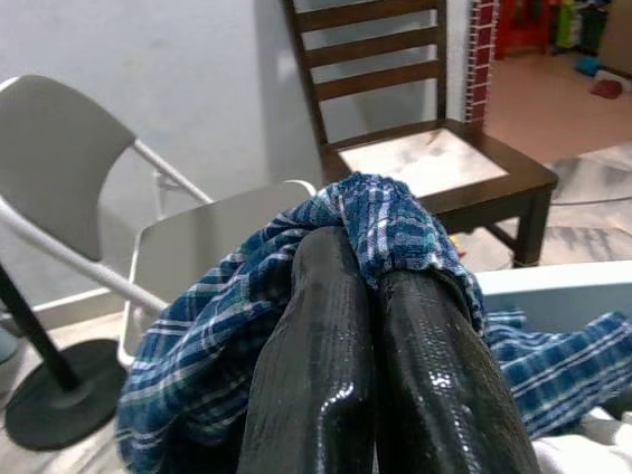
Input: How far is the spot at <592, 335> beyond the spot at <336, 187> as seen from the camera, in inches? Number only.
Output: 5.7
Input: How far is the spot at <87, 433> beyond the blue plaid shirt near <241, 315> as seen from the camera, in inches? Number only.
Output: 36.4
Input: How far is the spot at <123, 56> beyond the spot at <252, 316> as seen from the camera, in inches? Number only.
Output: 34.7
Input: How far is the spot at <375, 79> beyond the spot at <455, 328> as seen from the camera, in inches? Number only.
Output: 39.2
Input: Roughly how far is the spot at <336, 187> from the blue plaid shirt near <241, 315> in the actual scene, in inches? Number only.
Output: 1.5
Input: How much is the distance from the spot at <375, 79> to the spot at <455, 328>, in inches? Number only.
Output: 42.2
Input: Distance, the spot at <123, 56> to the spot at <252, 316>, in inches? Number only.
Output: 41.5
